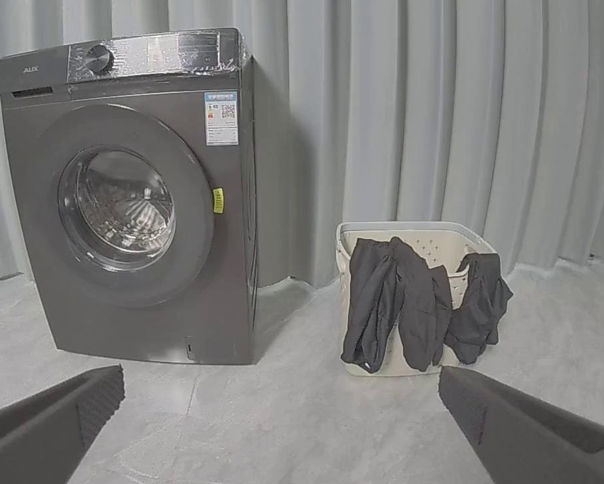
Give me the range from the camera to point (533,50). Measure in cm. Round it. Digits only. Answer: 101
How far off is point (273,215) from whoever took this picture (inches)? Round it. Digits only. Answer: 48
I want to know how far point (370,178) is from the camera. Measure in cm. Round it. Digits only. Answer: 120
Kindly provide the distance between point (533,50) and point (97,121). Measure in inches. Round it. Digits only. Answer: 56
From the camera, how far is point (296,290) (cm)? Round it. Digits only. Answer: 133
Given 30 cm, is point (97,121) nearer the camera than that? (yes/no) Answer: No.
